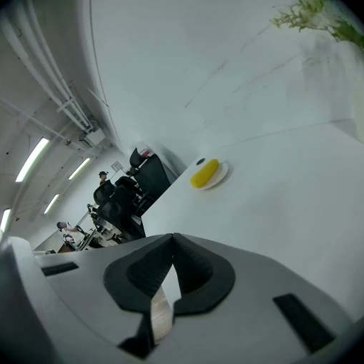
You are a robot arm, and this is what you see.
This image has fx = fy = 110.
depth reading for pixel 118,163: 462.3 cm
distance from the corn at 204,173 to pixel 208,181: 3.5 cm
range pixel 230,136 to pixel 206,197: 36.3 cm
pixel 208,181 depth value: 41.9 cm
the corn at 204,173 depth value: 42.6 cm
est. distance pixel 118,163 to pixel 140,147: 393.3 cm
